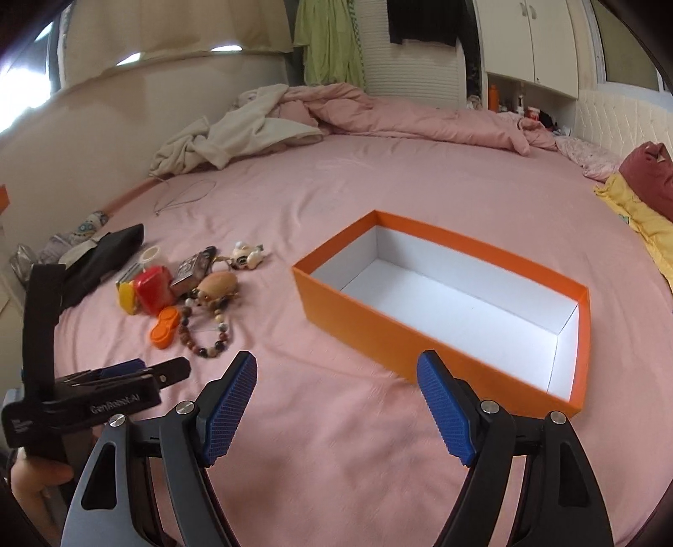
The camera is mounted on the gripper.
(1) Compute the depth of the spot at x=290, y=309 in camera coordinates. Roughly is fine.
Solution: It's 11 inches away.
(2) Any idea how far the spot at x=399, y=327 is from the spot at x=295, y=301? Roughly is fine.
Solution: Looks like 6 inches.
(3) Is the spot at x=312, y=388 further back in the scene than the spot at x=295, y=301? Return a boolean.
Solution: false
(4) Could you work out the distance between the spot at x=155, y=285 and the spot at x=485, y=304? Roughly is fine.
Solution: Close to 15 inches.
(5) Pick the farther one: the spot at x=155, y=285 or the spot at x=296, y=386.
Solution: The spot at x=155, y=285.
